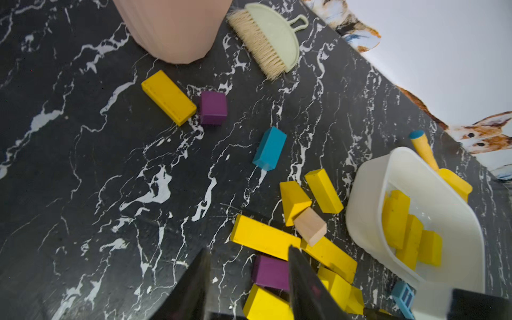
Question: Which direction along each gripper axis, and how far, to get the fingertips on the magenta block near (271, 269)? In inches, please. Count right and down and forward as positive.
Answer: [+1, +5, +3]

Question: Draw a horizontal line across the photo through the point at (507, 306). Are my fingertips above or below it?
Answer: above

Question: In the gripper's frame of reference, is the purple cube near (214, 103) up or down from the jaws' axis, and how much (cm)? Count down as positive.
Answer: -4

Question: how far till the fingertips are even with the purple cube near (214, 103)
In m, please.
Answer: 0.16

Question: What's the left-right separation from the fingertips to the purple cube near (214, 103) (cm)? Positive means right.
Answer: -4

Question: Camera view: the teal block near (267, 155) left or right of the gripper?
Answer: right

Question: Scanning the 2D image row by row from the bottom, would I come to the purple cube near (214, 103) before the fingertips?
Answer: no

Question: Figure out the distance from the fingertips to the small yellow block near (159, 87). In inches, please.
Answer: 8

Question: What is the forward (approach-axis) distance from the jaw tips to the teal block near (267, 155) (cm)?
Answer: 14

